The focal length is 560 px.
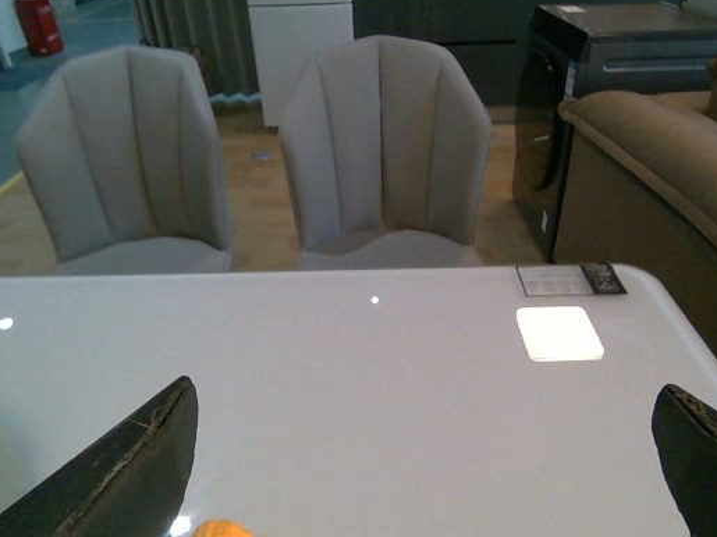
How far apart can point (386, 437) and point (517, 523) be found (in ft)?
0.475

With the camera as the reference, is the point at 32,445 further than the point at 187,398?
Yes

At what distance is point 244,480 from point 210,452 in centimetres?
5.2

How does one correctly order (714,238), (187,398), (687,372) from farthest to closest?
1. (714,238)
2. (687,372)
3. (187,398)

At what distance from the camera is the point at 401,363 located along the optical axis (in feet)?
2.086

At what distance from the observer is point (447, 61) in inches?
43.67

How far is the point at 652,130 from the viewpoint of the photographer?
1.255 metres

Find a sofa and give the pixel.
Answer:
(685, 173)

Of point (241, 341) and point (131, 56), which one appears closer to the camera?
point (241, 341)

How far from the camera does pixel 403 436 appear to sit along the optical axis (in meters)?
0.543

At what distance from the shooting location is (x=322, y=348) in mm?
666

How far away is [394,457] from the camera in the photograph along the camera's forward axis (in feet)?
1.709

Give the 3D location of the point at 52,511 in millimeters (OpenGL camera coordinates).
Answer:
(-37, -30, -68)

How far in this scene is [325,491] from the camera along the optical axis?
0.487 m

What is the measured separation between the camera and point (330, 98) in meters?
1.150

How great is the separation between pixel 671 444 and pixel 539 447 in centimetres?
47.2

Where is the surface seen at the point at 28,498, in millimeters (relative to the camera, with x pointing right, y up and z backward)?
(-42, -29, -70)

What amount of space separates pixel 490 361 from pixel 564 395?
9.0 cm
